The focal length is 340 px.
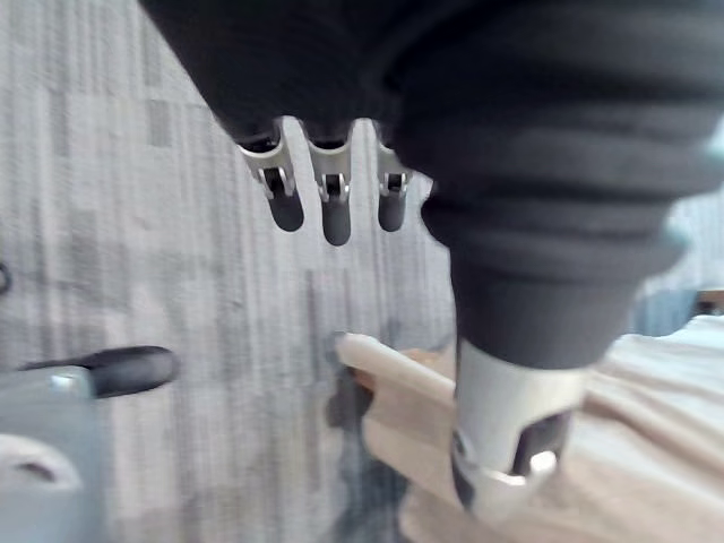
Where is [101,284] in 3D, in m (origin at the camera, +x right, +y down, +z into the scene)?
(-0.383, 0.002, 0.486)

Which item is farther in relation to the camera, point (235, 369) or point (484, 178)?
point (235, 369)

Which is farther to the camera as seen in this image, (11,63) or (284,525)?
(284,525)

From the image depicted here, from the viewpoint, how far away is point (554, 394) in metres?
0.063

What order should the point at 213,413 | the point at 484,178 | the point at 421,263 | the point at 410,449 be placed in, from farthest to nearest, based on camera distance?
the point at 421,263, the point at 213,413, the point at 410,449, the point at 484,178

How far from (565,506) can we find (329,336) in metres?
0.453

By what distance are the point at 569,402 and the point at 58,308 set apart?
0.611 m

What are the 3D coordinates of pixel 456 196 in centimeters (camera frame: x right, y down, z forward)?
(1.5, -1.5, 6.0)

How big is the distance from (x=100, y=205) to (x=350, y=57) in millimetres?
576

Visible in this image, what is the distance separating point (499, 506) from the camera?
7.6 centimetres

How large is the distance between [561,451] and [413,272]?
0.667m

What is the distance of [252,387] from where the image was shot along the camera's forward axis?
0.579m

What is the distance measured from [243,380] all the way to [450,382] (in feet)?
1.189

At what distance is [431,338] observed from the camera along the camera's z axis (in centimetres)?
75.1

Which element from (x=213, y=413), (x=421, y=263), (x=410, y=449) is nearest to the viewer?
(x=410, y=449)

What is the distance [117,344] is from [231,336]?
152 mm

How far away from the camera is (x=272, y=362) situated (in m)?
0.594

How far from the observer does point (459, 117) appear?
0.176 ft

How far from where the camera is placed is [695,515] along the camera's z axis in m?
0.220

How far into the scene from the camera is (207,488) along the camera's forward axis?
54.4 centimetres

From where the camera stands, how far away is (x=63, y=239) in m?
0.469

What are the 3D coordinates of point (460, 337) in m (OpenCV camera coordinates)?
(0.019, 0.012, 0.072)

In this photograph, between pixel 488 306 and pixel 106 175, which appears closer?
pixel 488 306
